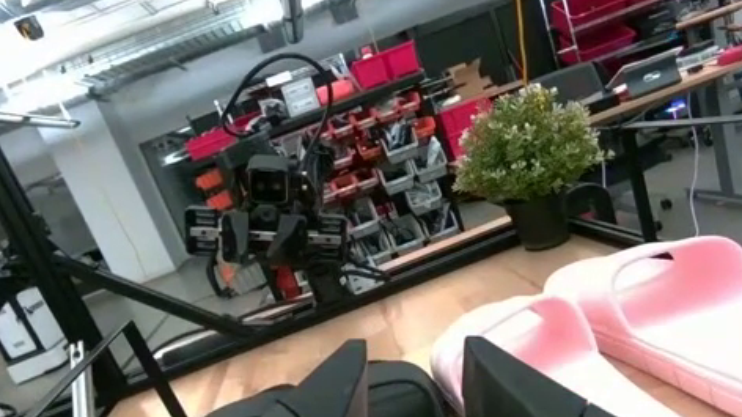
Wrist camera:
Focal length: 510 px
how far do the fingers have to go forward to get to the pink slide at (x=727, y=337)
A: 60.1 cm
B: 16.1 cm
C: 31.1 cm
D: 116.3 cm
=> B
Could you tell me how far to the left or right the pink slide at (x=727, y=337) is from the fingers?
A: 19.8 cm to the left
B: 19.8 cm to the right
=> B
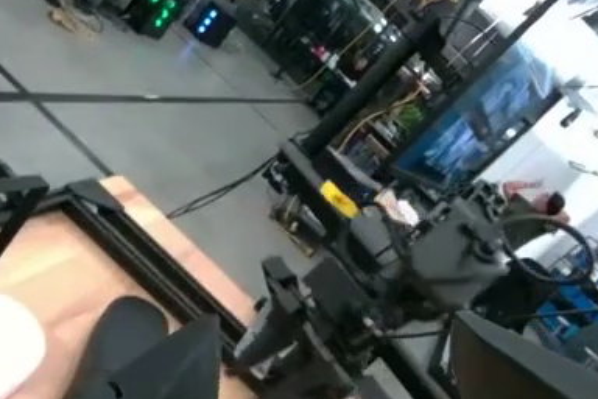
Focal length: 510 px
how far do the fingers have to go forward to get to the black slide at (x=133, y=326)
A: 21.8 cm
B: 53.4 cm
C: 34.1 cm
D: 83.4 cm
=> C
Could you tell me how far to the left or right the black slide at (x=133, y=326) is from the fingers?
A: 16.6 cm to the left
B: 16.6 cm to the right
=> A
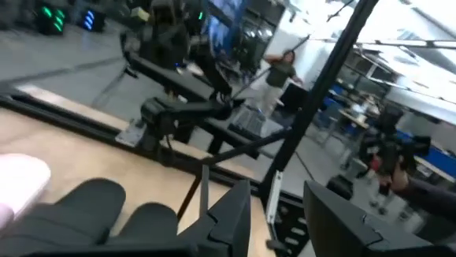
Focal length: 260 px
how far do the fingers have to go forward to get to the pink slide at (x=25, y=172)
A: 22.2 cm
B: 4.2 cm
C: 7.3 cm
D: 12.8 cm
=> A
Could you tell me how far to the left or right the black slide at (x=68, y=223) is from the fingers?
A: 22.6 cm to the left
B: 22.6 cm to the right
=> A
